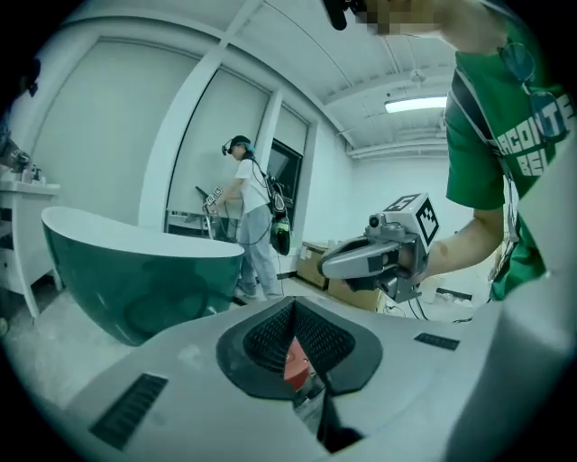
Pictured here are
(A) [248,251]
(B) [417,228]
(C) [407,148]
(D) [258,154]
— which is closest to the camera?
(B) [417,228]

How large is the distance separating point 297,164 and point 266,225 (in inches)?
55.77

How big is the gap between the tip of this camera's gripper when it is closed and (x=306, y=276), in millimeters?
1738

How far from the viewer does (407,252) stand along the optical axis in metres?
0.14

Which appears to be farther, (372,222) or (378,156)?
(378,156)

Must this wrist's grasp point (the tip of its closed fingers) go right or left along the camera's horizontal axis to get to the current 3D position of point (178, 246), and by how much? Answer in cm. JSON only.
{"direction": "left", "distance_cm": 86.0}

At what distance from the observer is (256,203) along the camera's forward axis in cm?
112.7

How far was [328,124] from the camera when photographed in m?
2.12

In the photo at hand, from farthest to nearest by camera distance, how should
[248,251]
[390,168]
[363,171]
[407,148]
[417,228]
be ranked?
[363,171] → [390,168] → [407,148] → [248,251] → [417,228]

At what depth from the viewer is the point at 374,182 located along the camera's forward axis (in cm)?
252.3

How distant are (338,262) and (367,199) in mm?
2966

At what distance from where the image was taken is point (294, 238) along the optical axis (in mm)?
2036

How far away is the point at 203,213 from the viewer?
48.28 inches

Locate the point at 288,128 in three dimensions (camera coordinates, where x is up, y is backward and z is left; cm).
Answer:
(155.2, -179.8, 4.1)

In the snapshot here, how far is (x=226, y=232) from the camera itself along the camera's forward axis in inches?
56.82

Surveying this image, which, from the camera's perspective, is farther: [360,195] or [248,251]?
[360,195]

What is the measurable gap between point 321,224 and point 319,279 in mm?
942

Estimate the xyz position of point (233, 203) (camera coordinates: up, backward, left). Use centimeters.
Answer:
(30.1, -144.1, 65.4)

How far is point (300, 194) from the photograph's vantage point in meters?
2.06

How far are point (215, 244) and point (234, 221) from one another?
48.6 cm

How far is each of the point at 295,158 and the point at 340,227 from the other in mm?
1546

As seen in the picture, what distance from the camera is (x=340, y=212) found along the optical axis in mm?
2571

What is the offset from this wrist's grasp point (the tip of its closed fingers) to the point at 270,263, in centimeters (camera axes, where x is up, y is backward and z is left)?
(-22.9, -100.9, 18.9)

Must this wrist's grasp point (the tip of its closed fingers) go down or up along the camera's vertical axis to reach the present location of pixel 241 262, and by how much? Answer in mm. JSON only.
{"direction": "down", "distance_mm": 157}

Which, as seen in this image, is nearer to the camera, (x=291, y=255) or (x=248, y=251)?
(x=248, y=251)

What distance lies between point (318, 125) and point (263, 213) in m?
1.92

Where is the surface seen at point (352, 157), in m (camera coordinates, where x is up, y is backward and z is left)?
(1.620, -2.677, -1.339)
